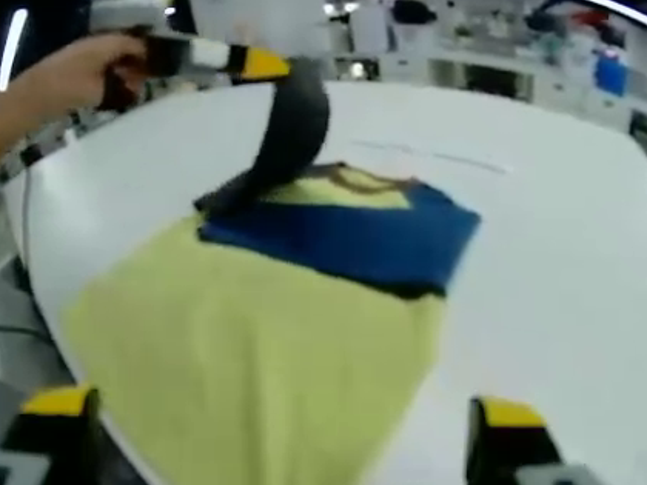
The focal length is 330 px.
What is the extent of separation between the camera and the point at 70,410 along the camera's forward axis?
6.7 cm

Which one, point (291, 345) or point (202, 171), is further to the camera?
point (202, 171)

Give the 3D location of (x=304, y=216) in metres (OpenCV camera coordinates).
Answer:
(-0.022, -0.031, 0.382)

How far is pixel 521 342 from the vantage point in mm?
213

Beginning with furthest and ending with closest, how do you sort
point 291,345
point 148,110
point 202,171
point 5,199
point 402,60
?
point 402,60, point 148,110, point 5,199, point 202,171, point 291,345

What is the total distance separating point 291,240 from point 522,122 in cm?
69.1

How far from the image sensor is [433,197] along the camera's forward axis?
40.3 cm

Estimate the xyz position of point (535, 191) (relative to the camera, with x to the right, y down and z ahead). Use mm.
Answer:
(314, -73, 399)

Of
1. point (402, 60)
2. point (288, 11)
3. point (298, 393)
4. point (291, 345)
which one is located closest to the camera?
point (298, 393)

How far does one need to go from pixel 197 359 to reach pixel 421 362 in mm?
176

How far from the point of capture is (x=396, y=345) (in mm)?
232

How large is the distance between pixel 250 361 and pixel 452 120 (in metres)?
0.67

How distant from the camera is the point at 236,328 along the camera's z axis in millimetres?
262

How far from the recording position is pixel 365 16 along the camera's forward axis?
2058mm

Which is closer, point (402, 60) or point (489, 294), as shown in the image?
point (489, 294)

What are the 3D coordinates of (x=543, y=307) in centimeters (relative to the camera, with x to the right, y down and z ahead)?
(19.5, 5.5, 23.3)

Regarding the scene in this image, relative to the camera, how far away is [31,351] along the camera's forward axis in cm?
23.6

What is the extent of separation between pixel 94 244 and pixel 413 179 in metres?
0.49

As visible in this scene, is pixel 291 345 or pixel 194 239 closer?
pixel 291 345

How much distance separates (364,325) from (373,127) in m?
0.52

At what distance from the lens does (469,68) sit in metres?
2.37

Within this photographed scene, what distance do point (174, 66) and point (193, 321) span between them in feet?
0.74

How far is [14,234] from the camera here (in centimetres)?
51.3
